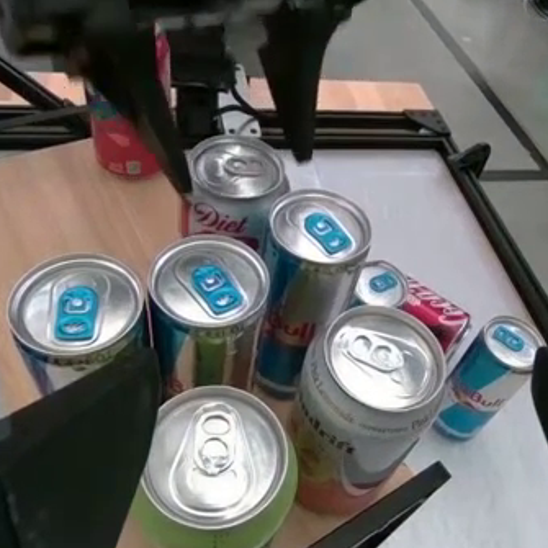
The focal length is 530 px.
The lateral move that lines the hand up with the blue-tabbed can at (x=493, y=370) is 14.3 cm right.
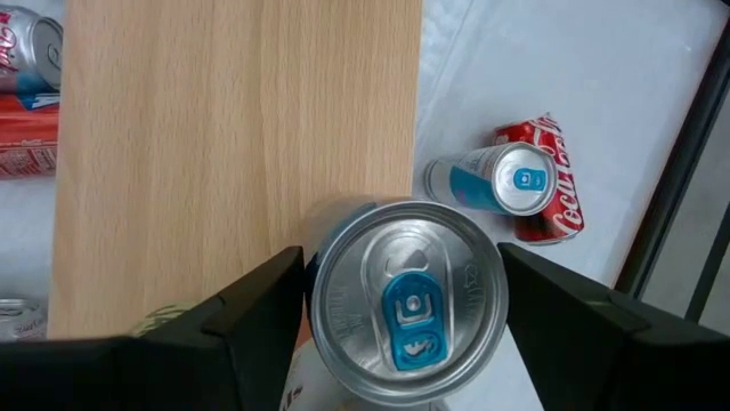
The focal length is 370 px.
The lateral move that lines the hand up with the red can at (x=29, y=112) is 25.0 cm left.
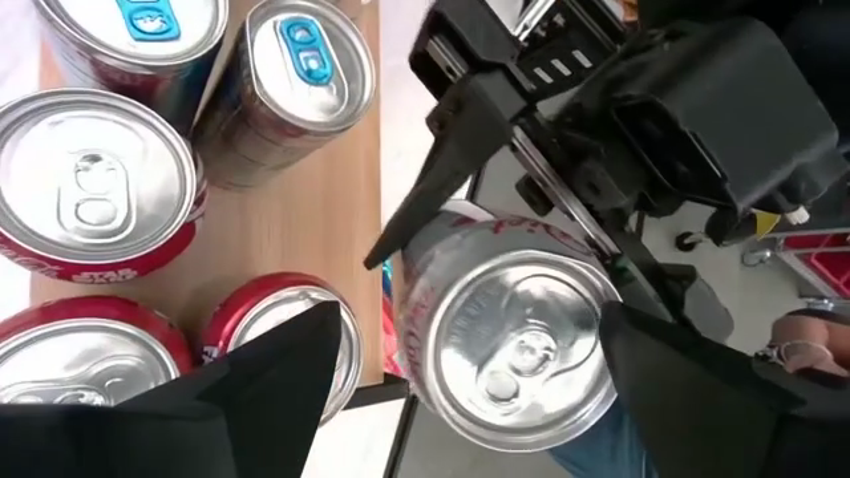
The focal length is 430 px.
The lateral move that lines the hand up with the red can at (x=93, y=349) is 11.2 cm left.
